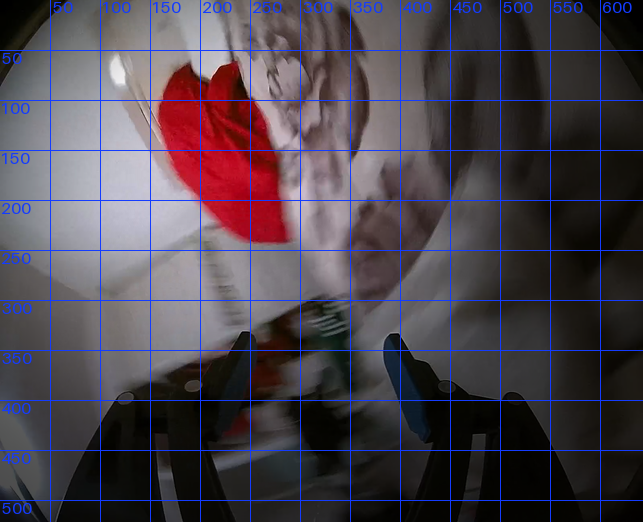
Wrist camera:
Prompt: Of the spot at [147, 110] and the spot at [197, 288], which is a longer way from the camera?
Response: spot at [197, 288]

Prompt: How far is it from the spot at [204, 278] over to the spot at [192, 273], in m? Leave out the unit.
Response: 0.13

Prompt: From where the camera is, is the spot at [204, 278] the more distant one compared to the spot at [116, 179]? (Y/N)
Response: Y

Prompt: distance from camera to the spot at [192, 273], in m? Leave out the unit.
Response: 1.72

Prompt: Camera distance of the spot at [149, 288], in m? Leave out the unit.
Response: 1.68

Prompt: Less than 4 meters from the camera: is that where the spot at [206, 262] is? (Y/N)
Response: Y

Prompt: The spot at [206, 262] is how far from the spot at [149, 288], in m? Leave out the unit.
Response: 0.57

